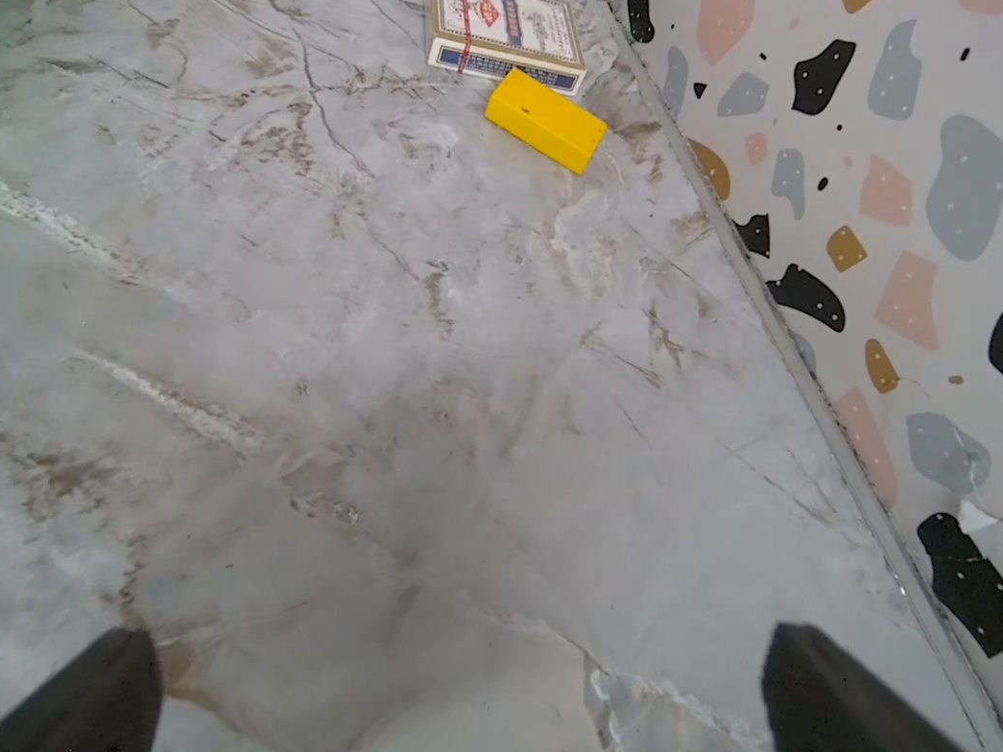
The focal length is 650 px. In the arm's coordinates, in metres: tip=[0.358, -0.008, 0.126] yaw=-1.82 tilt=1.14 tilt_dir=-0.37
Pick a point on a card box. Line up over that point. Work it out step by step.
Card box: at (506, 25)
Spot straight below the gripper: (366, 741)
Gap right in the picture ≈ 0.042 m
Gap up in the picture ≈ 0.310 m
Picture right, in the arm's axes = (cos(yaw), sin(yaw)) = (cos(-1.82), sin(-1.82)) = (-0.247, -0.969)
Picture up, in the arm's axes = (-sin(yaw), cos(yaw)) = (0.969, -0.247)
Move = gap right × picture right + gap up × picture up = 0.042 × (-0.247, -0.969) + 0.310 × (0.969, -0.247) = (0.290, -0.117) m
Goal = tip + move = (0.358, -0.008) + (0.290, -0.117) = (0.648, -0.125) m
Length of the move = √(0.290² + (-0.117)²) = 0.313 m
Lined up before the move (within 0.02 m)? 0.313 ≥ 0.02, so no
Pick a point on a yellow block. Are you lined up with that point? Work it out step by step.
Yellow block: at (544, 118)
Spot straight below the gripper: (366, 741)
Gap right in the picture ≈ 0.063 m
Gap up in the picture ≈ 0.250 m
Picture right, in the arm's axes = (cos(yaw), sin(yaw)) = (cos(-1.82), sin(-1.82)) = (-0.247, -0.969)
Picture up, in the arm's axes = (-sin(yaw), cos(yaw)) = (0.969, -0.247)
Move = gap right × picture right + gap up × picture up = 0.063 × (-0.247, -0.969) + 0.250 × (0.969, -0.247) = (0.227, -0.123) m
Goal = tip + move = (0.358, -0.008) + (0.227, -0.123) = (0.585, -0.131) m
Length of the move = √(0.227² + (-0.123)²) = 0.258 m
Lined up (within 0.02 m)? 0.258 ≥ 0.02, so no
